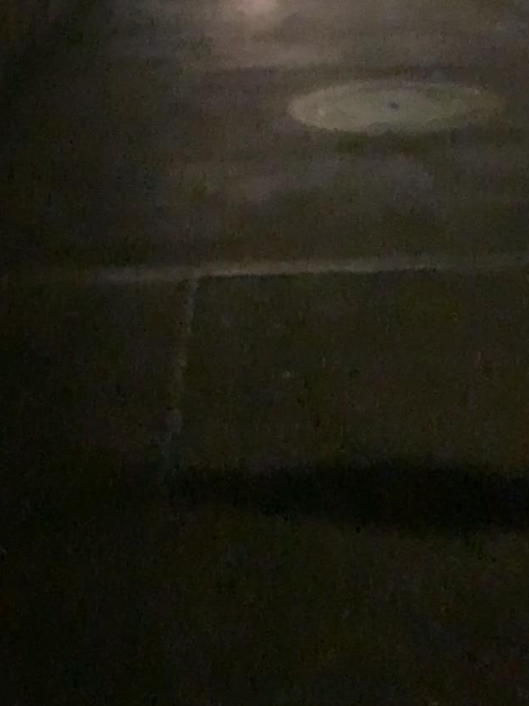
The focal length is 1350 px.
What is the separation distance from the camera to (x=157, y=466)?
3103 millimetres

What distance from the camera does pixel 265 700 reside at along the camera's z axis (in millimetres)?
2326

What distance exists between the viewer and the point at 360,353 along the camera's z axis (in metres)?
3.63

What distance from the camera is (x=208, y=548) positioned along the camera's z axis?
9.12ft

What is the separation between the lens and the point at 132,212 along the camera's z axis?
478 cm

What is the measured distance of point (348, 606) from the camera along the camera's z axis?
2577mm

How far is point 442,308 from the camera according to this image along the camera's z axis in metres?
3.88
